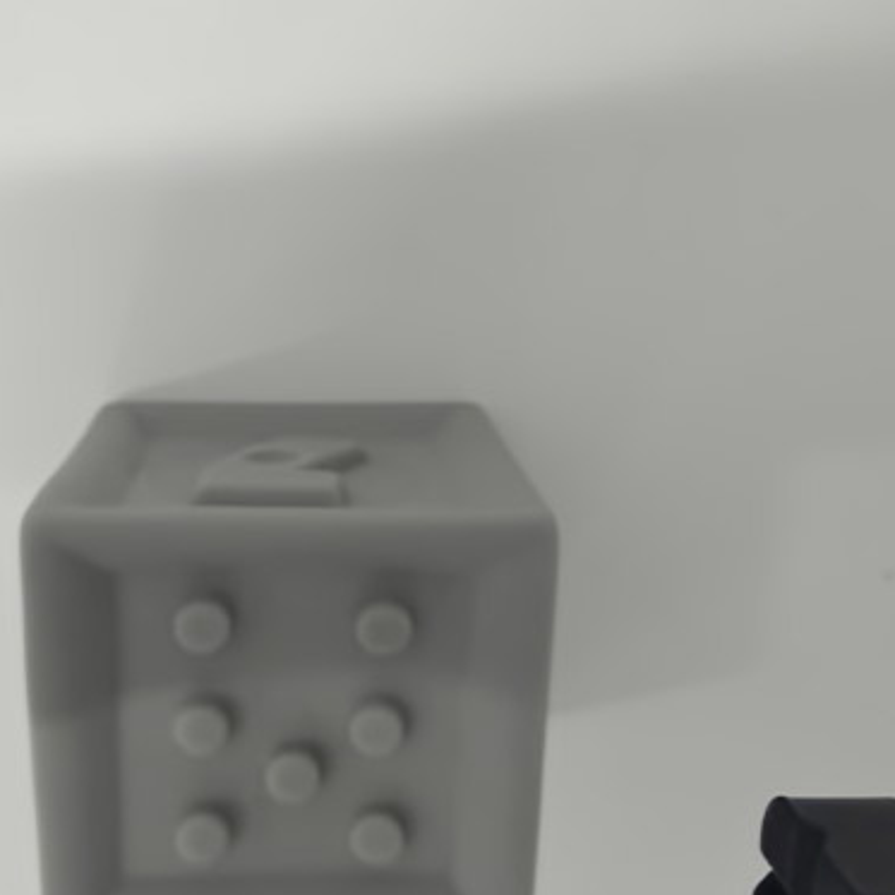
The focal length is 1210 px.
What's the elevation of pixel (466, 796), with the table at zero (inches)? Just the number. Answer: 1.9
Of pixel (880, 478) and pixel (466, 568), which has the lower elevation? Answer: pixel (880, 478)
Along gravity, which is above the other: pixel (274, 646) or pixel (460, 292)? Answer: pixel (274, 646)
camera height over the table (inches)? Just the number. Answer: 6.7
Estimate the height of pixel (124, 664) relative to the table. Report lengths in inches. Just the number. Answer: 1.9
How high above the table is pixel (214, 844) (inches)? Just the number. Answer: 1.9
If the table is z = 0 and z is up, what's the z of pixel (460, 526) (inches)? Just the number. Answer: 1.9
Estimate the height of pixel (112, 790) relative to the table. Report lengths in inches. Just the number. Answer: 1.9
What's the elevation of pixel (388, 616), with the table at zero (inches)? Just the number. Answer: 1.9
